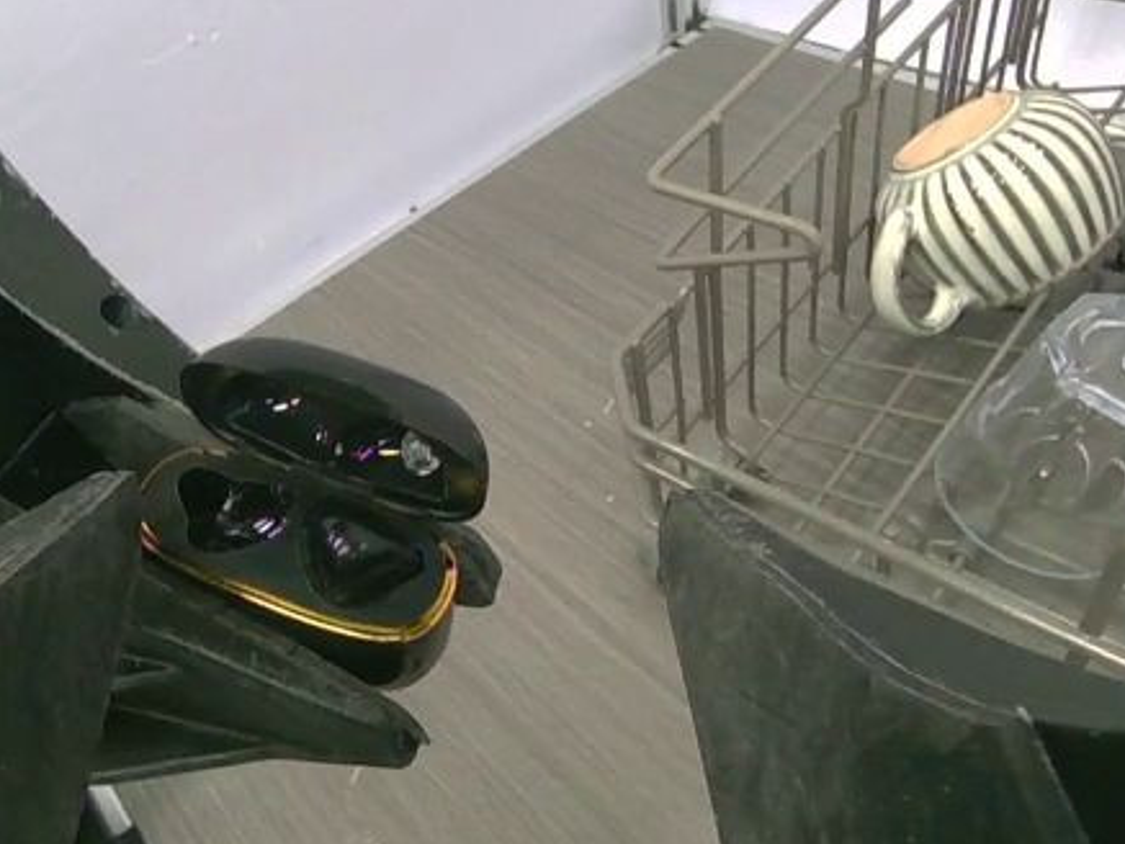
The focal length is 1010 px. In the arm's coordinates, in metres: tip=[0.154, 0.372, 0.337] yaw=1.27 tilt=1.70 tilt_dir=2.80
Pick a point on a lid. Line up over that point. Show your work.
Lid: pixel (310, 405)
Going straight down, the gripper lands at: (406, 547)
Error right in the image: about -0.011 m
Error up in the image: about 0.018 m
Image right, in the arm's axes = (cos(yaw), sin(yaw)) = (cos(1.27), sin(1.27)) = (0.296, 0.955)
Image up, in the arm's axes = (-sin(yaw), cos(yaw)) = (-0.955, 0.296)
Move = error right * image right + error up * image up = -0.011 * (0.296, 0.955) + 0.018 * (-0.955, 0.296) = (-0.020, -0.005) m
Target = tip + move = (0.154, 0.372) + (-0.020, -0.005) = (0.134, 0.367) m
Distance to move = sqrt((-0.020)^2 + (-0.005)^2) = 0.021 m
Lined up to begin with (within 0.02 m)? 0.021 >= 0.02, so no
